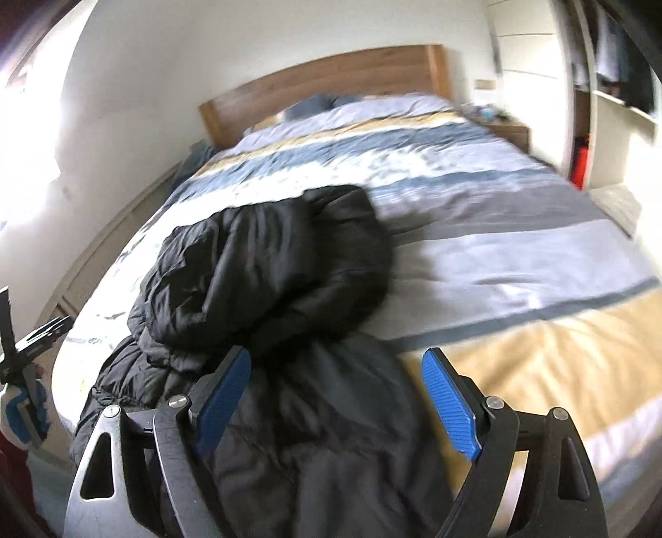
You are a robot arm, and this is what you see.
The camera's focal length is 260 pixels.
> Range to pixel (325, 335)? Answer in a sentence.
It's about 290 mm away.
> Judging from the image, how far is pixel (142, 273) from pixel (226, 486)? Answer in a sentence.
I get 717 mm.
> dist pixel (325, 335) to pixel (291, 291)? Answer in a sentence.
It comes to 63 mm.
> Of the two, pixel (291, 291) and pixel (466, 210), which one is farther back? Answer in a sentence.
I think pixel (466, 210).
> So how far away from us is pixel (226, 486) in this picture? Tell me briefly.
Around 167 mm.
